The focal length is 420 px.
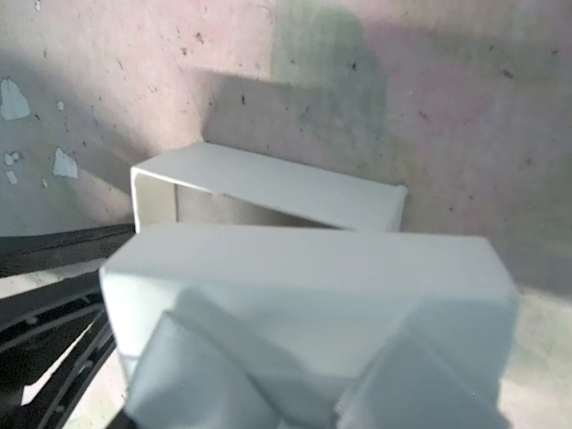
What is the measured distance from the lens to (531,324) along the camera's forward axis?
0.117 m

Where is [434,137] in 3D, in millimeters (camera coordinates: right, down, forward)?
(39, -19, 109)

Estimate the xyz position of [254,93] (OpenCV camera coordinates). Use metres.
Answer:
(-0.010, -0.036, 0.127)

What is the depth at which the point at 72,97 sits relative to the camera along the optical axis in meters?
0.163

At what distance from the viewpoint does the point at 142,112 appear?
0.150m

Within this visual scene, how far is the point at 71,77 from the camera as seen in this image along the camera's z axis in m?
0.159

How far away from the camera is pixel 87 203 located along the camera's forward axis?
7.19 inches

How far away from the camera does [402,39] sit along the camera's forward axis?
103 millimetres

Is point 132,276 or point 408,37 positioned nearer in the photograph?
point 132,276

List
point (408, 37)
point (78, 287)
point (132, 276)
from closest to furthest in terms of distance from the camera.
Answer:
1. point (132, 276)
2. point (408, 37)
3. point (78, 287)

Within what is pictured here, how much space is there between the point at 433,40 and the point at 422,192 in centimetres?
3.8

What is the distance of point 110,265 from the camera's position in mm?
74

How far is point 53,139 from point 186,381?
0.147 m

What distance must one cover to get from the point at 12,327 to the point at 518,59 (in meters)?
0.153

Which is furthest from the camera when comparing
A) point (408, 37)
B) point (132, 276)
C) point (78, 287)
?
point (78, 287)

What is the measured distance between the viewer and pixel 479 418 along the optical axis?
6.4cm

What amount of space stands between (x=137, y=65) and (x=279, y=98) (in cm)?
5.6

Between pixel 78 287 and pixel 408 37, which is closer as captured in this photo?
pixel 408 37

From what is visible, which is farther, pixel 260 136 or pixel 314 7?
pixel 260 136

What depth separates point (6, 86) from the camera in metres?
0.178

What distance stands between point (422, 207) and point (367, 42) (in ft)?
0.148

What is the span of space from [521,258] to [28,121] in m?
0.195

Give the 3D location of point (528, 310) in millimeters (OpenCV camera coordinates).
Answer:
(66, 24, 116)
